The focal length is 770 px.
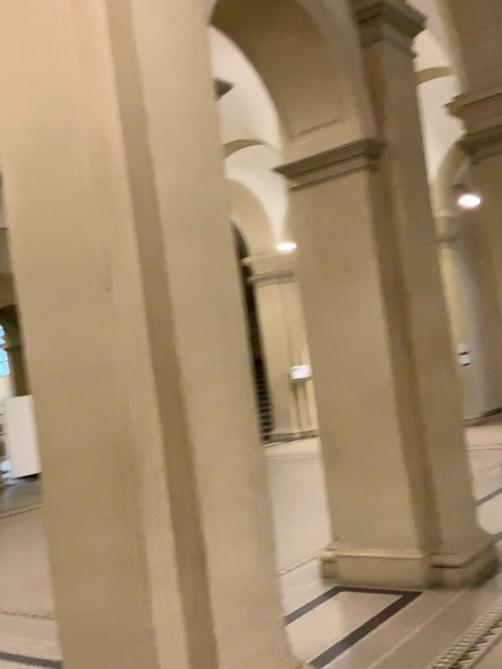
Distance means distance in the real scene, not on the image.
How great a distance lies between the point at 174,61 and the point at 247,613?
8.51 ft

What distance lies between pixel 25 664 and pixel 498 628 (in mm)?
2835

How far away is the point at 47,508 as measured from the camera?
3.64 m

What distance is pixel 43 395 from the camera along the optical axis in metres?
3.61

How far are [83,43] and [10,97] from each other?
0.52 m

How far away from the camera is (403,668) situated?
13.0 feet

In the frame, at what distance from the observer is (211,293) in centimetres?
358

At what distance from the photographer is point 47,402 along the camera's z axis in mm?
3604

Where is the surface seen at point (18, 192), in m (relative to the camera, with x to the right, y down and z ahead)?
(-1.11, -0.68, 3.74)

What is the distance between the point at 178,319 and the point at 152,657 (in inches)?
58.4

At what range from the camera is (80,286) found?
11.4 ft

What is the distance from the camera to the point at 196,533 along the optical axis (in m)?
3.40

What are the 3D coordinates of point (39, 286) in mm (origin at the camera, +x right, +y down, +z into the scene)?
(-981, -222, 3626)

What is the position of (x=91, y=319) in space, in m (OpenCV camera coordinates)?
(-0.71, -0.07, 3.46)

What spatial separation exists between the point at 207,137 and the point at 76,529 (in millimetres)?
1942

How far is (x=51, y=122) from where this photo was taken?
356cm

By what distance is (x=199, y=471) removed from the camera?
3.43 m
